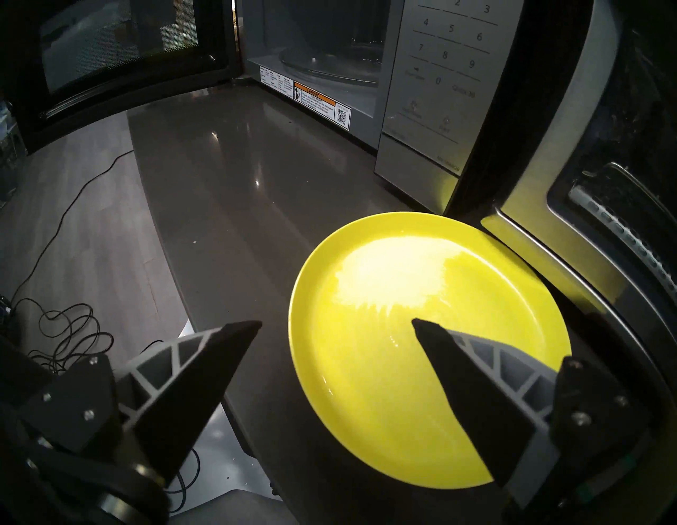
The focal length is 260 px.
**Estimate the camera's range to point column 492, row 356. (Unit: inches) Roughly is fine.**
Somewhere near 3 in.

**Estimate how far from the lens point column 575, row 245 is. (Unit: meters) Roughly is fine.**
The camera is 0.13 m from point column 575, row 245.

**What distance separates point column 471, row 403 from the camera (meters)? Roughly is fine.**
Its depth is about 0.07 m.

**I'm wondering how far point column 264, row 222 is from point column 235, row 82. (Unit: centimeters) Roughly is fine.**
approx 41 cm

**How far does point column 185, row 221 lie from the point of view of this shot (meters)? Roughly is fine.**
Depth: 0.22 m.

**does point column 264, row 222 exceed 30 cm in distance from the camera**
No

